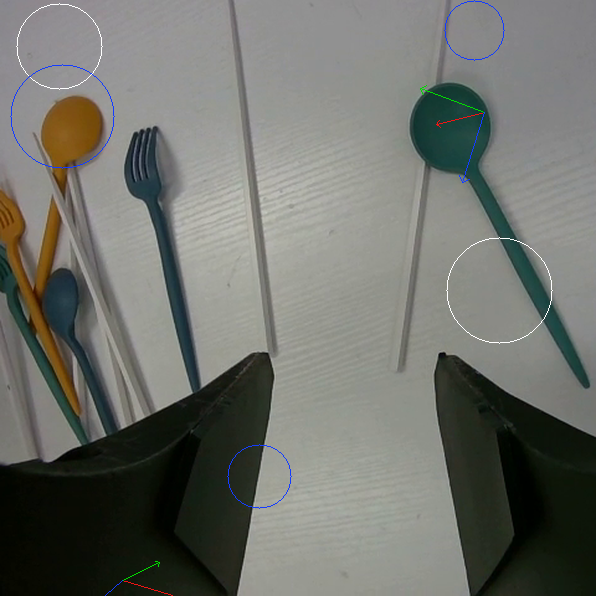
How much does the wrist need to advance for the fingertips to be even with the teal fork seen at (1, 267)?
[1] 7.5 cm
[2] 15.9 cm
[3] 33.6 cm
2
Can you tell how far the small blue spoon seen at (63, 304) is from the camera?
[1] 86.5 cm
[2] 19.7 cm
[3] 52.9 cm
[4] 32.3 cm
4
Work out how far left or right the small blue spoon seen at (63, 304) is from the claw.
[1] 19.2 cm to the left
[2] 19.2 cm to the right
1
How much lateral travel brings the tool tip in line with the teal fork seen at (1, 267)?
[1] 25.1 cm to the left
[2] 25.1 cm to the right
1
